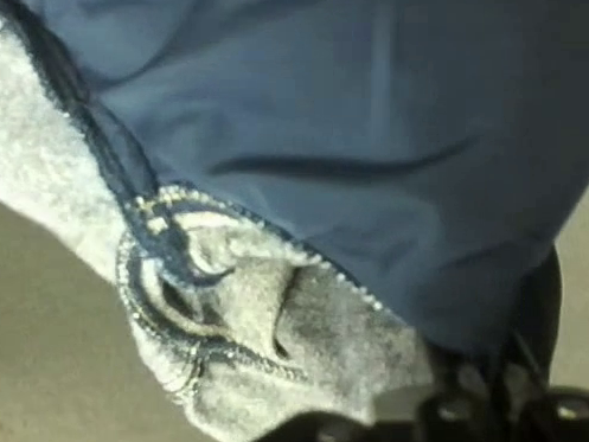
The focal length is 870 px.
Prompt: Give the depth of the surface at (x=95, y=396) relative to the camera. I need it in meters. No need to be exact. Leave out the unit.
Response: 1.85

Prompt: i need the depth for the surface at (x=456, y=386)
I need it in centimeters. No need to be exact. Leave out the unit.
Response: 14

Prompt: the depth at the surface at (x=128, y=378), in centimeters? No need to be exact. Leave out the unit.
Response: 182

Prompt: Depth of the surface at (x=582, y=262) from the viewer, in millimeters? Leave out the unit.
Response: 1586

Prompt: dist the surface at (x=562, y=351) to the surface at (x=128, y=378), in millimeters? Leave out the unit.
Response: 890

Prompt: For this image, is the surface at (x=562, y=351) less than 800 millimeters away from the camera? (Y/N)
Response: N.

